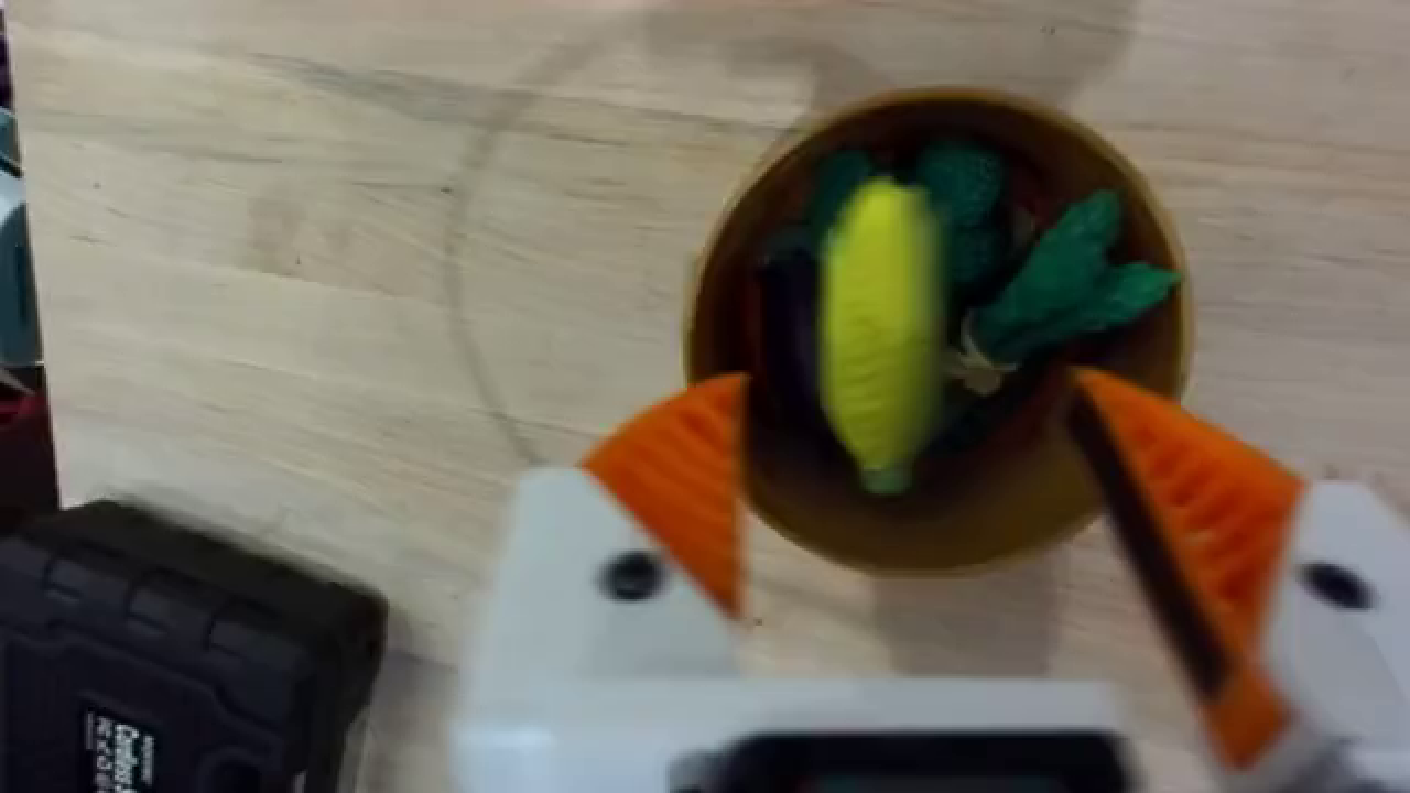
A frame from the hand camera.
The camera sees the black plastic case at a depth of 36.9 cm.
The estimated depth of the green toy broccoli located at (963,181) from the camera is 24.7 cm.
